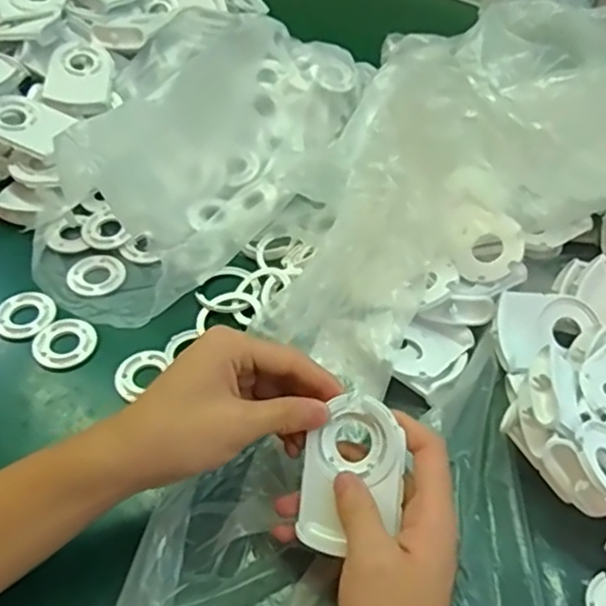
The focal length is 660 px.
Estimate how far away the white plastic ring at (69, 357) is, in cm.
48.0
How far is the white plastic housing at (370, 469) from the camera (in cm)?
36.1
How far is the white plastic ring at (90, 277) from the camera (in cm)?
53.0
